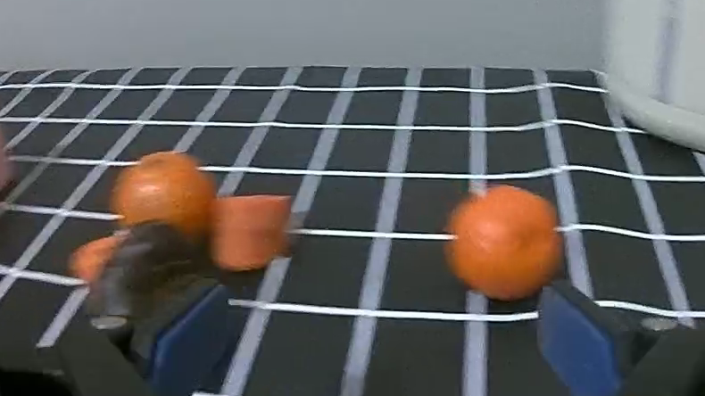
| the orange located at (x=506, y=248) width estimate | 39 mm |
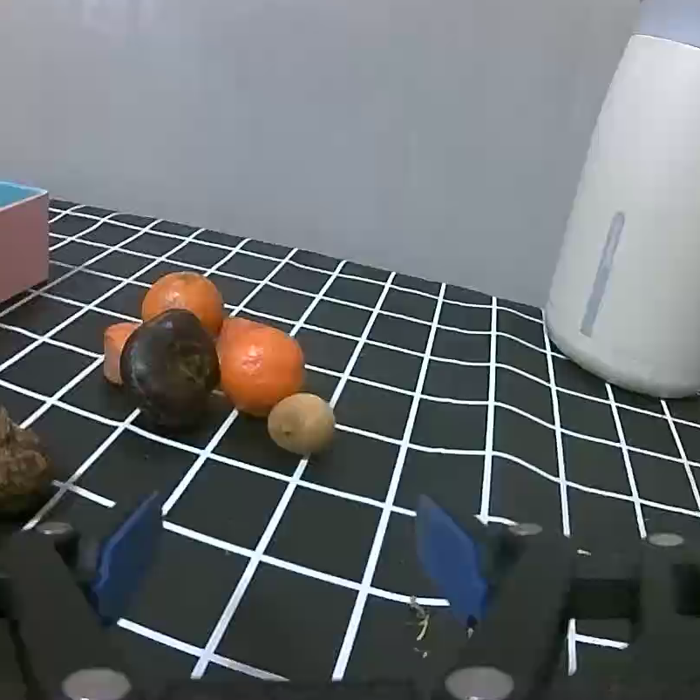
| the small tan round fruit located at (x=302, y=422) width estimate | 27 mm |
